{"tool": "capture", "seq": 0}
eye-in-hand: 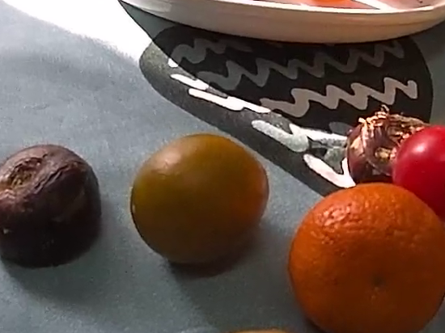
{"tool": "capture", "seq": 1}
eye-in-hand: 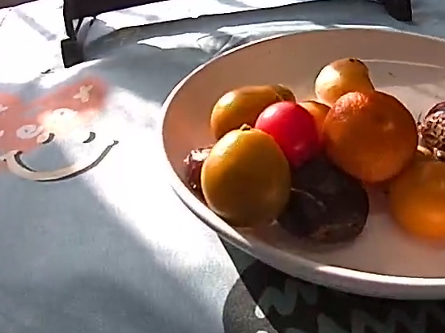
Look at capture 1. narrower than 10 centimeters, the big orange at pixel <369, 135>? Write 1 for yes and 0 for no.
1
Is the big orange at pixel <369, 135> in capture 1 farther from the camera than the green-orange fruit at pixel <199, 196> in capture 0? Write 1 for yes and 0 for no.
1
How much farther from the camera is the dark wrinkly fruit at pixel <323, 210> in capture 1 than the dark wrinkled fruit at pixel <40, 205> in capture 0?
7.6 centimeters
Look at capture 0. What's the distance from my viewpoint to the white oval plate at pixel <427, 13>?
Roughly 21.1 centimeters
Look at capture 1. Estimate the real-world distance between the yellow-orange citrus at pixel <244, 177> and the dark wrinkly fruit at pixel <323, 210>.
Roughly 4.1 centimeters
